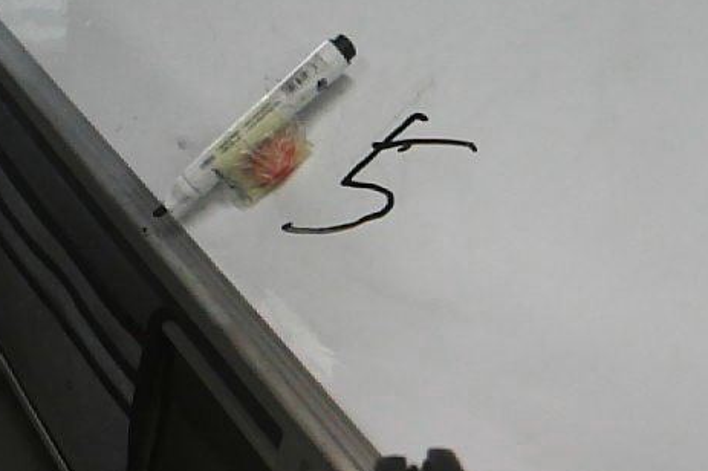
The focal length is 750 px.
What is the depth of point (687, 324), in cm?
29.8
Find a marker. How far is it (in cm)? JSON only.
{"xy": [324, 63], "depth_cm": 40.5}
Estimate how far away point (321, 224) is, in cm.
37.4
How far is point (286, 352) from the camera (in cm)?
35.4
